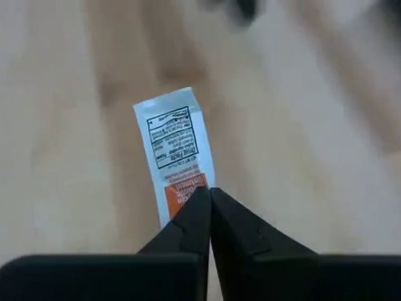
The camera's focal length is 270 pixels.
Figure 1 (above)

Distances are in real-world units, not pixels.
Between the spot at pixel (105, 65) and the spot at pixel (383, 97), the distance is 20.5 cm.
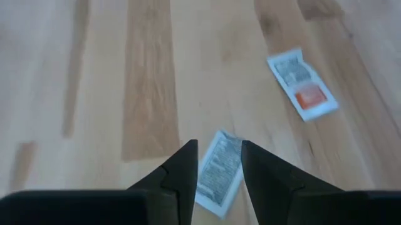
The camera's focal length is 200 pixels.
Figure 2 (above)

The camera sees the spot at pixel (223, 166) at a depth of 15.0 cm.
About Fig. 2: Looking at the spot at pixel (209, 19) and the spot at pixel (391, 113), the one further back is the spot at pixel (209, 19).
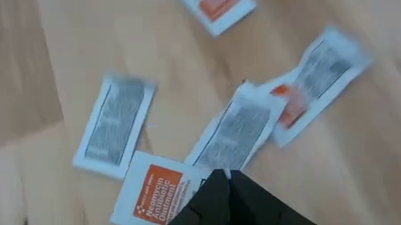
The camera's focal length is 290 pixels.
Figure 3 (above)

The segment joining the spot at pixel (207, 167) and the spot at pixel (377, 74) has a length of 10.1 cm.
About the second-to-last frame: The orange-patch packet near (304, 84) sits 17.0 cm from the camera.
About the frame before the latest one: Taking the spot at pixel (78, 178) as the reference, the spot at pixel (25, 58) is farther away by 5.1 cm.
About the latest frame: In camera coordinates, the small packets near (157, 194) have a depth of 14.6 cm.
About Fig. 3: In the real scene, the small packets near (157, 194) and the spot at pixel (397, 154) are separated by 11.9 cm, point to point.
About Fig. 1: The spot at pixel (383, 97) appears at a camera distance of 21.0 cm.
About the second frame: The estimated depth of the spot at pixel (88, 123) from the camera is 17.1 cm.
